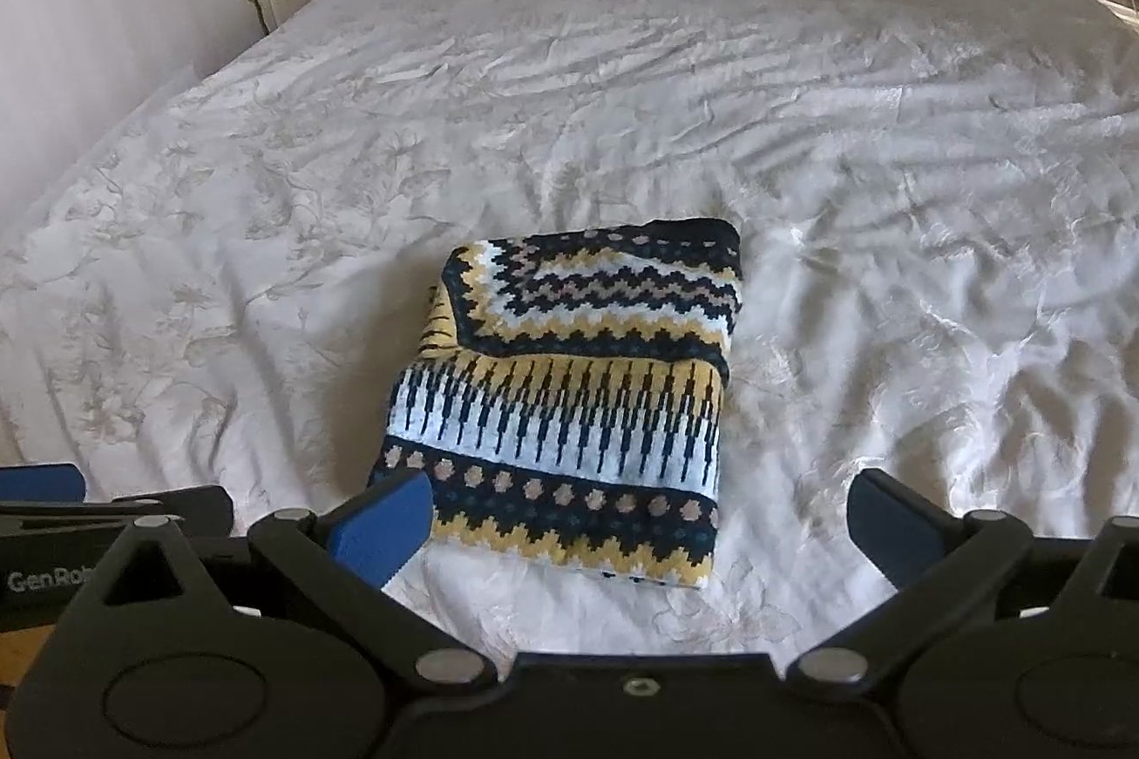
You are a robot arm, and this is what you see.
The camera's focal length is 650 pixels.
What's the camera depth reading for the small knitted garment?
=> 36.0 cm
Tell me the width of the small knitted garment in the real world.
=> 18.3 cm
